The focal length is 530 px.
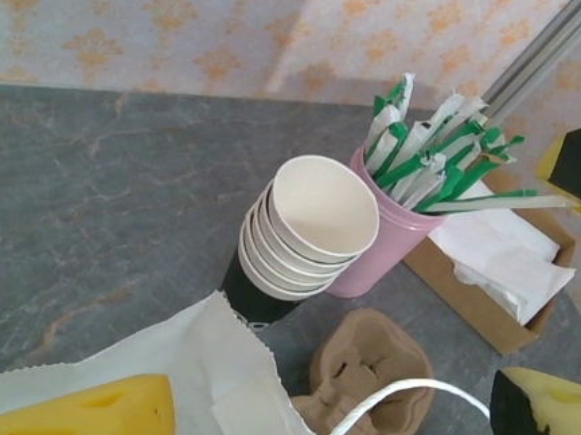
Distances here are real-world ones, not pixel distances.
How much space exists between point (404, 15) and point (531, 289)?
38.2 cm

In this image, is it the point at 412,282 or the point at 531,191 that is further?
the point at 412,282

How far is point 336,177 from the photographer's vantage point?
1.342ft

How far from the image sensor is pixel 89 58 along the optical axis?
58.6 cm

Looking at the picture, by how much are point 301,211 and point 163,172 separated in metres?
0.231

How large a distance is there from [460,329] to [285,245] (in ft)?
1.089

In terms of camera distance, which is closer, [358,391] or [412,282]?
[358,391]

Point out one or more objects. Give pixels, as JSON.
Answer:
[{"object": "stacked cups", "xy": [310, 231]}]

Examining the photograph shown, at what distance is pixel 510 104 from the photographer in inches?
33.75

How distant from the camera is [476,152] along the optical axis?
44.4 cm

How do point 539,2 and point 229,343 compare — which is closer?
point 229,343

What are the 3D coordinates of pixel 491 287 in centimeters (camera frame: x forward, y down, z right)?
(56.7, 7.7, 22.0)

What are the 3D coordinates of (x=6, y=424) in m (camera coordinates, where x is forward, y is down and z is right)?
(0.076, 0.029, -0.039)

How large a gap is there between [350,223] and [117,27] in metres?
0.350

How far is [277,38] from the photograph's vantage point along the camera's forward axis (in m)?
0.643

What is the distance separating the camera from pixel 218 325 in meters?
0.212

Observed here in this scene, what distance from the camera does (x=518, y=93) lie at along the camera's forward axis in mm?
838

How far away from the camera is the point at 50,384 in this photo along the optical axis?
177 mm
